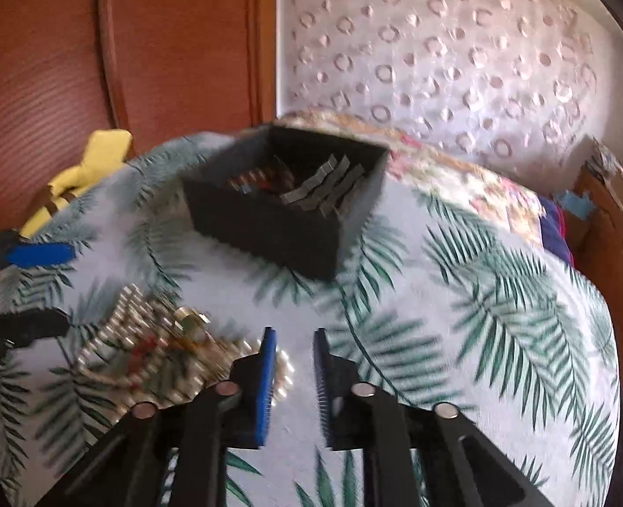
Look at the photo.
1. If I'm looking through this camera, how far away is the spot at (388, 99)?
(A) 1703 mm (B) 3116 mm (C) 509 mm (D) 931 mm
A
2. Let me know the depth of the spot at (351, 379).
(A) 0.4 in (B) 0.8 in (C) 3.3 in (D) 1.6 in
C
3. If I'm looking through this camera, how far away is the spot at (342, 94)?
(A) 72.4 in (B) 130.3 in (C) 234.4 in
A
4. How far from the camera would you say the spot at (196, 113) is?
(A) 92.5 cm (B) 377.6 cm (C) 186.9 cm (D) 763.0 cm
A
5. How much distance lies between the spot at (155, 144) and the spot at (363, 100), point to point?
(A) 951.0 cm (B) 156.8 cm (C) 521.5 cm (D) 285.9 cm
B
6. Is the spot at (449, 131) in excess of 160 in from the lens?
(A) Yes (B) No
B
